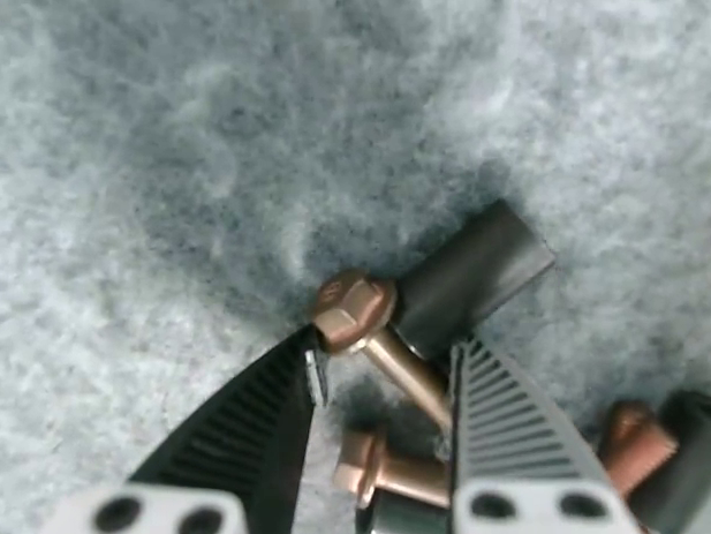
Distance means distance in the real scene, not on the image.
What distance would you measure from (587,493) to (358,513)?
0.223ft

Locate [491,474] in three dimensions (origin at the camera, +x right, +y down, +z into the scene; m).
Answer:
(0.021, 0.031, 0.079)

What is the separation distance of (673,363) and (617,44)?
7.5cm

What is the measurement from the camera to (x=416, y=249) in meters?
0.11

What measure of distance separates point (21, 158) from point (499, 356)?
3.89 inches

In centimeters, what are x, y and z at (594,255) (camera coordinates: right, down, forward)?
(5.1, -0.2, 11.2)

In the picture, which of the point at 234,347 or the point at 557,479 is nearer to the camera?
the point at 557,479

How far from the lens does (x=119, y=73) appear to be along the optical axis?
91 millimetres

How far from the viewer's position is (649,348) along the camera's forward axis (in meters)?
0.12

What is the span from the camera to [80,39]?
0.289ft

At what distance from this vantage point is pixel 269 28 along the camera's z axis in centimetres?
9.0

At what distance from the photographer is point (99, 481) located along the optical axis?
0.12m

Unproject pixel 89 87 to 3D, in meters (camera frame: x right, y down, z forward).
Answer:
(-0.046, -0.031, 0.091)

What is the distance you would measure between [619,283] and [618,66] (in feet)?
0.15

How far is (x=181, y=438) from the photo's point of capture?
89 millimetres

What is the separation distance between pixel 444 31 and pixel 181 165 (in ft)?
0.18

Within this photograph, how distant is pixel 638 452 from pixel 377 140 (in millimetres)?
94

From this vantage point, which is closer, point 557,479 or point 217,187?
point 557,479

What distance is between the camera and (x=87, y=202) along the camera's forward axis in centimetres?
9.8

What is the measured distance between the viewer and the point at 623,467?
4.86 inches
